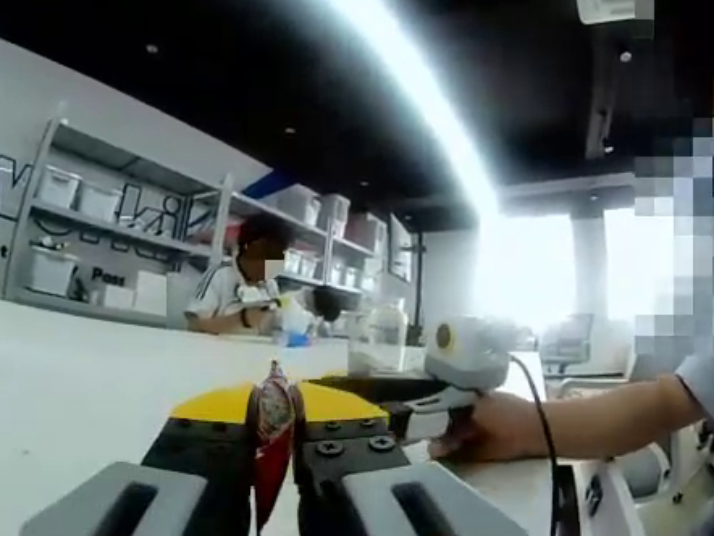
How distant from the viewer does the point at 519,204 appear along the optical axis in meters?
5.077

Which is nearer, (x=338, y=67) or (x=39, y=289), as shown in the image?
(x=39, y=289)

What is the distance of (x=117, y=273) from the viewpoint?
2306 mm

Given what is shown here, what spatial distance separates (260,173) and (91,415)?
387.7 centimetres

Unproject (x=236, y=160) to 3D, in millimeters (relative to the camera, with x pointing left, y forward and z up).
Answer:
(1308, 3440, 1181)

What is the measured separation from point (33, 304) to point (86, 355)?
1.682 metres

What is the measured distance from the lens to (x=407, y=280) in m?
2.243

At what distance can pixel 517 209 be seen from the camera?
16.976 ft

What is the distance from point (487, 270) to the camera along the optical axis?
537.8 centimetres

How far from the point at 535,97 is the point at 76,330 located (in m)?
3.581

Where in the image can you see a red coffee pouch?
[272,435]

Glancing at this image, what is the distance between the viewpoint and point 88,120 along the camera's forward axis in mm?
1929

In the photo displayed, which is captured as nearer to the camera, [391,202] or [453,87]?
[453,87]

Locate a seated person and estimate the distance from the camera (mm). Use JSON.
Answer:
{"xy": [239, 281], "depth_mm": 1501}

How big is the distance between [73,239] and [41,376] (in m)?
2.478

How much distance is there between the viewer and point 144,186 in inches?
97.82

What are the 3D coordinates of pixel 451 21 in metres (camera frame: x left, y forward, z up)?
(-0.772, 1.874, 1.667)

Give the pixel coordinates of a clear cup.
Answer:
[377, 338]

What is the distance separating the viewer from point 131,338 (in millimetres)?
744
